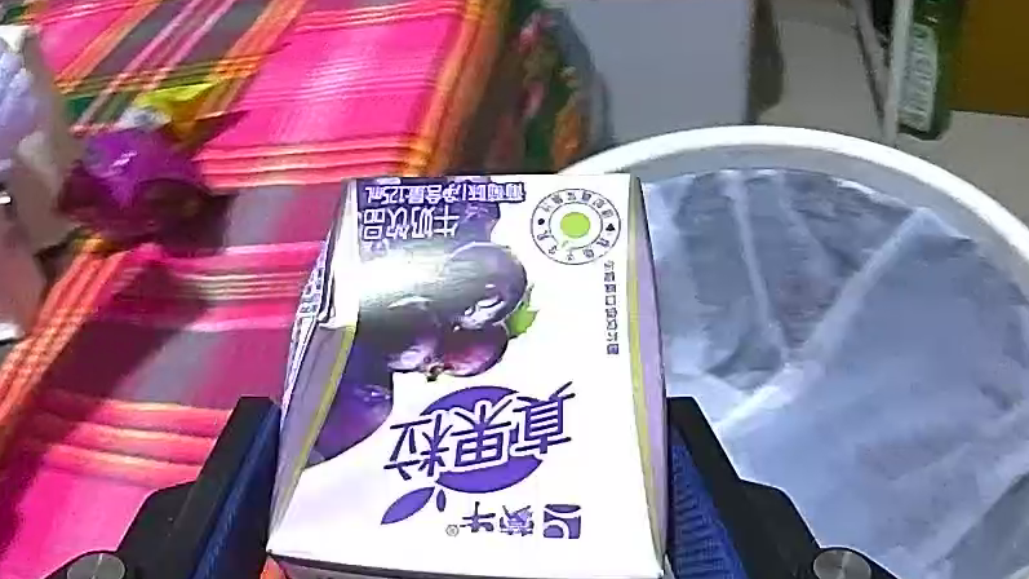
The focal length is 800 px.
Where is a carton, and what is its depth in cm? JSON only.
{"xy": [475, 402], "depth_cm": 10.6}
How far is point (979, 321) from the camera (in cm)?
27.3
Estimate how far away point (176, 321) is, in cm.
26.2
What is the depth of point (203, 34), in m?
0.466
